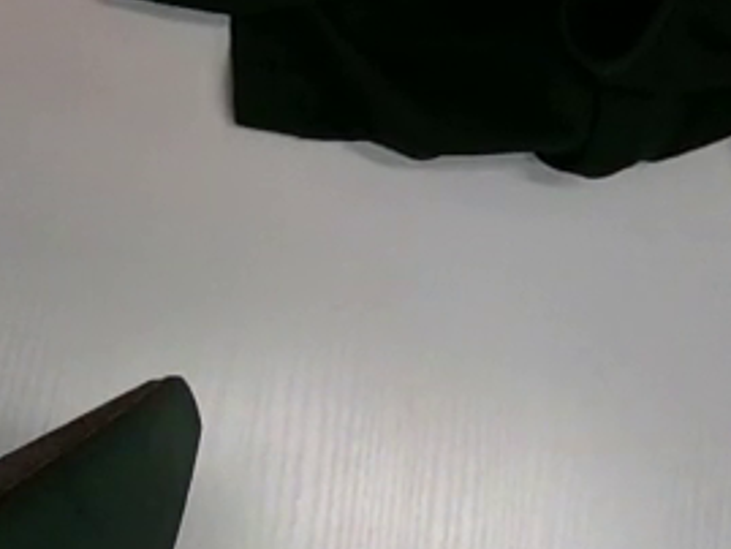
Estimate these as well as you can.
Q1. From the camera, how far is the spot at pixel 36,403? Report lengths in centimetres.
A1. approximately 36 centimetres

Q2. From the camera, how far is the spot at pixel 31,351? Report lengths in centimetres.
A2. approximately 36 centimetres

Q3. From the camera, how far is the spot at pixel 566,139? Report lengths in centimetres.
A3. approximately 38 centimetres

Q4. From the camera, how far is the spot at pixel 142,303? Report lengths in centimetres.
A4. approximately 37 centimetres

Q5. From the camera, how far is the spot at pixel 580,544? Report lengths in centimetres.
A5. approximately 39 centimetres

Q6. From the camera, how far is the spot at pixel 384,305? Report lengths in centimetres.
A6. approximately 39 centimetres

